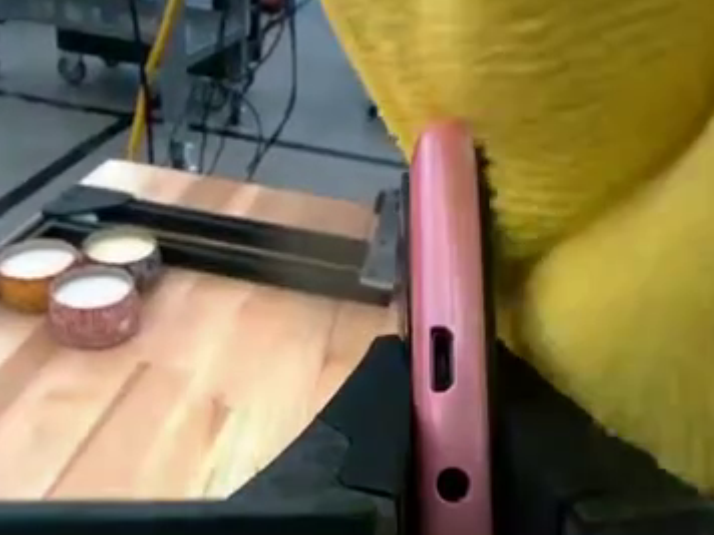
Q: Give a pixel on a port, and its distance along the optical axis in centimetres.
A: x=442, y=359, 8.3 centimetres
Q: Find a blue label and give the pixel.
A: not found
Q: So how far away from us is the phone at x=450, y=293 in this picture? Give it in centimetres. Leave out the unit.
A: 8.3
